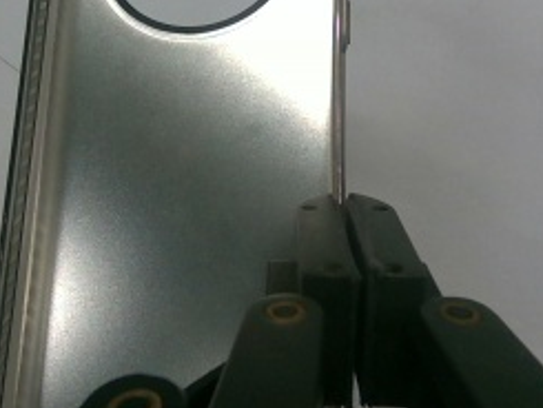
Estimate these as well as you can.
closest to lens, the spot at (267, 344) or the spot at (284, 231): spot at (267, 344)
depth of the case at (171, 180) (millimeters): 123
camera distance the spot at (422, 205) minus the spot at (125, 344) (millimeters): 69
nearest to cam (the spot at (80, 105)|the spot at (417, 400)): spot at (417, 400)
